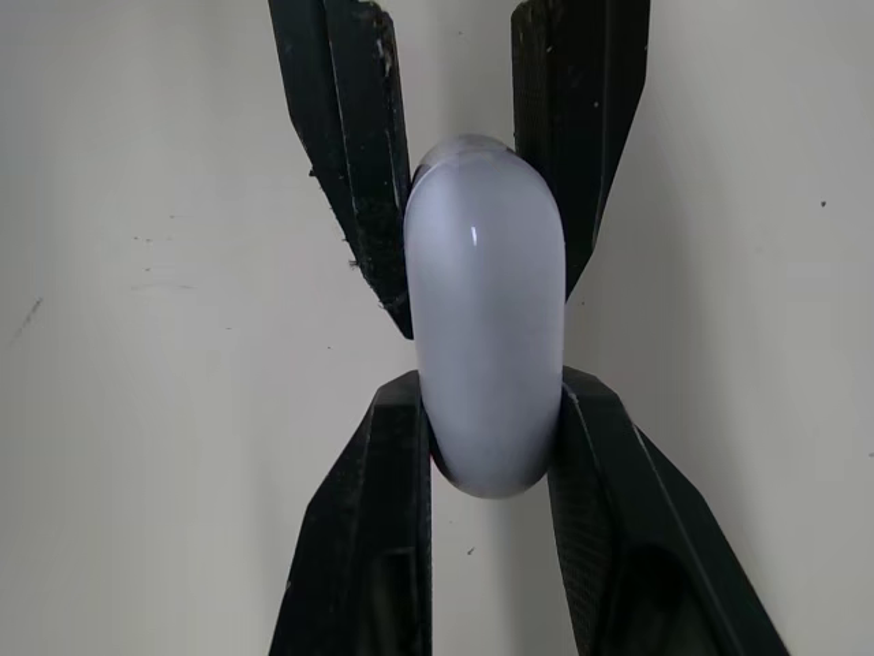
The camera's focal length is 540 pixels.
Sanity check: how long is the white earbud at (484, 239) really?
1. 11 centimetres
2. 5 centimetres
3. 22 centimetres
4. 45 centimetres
2

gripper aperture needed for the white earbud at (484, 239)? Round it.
2 centimetres

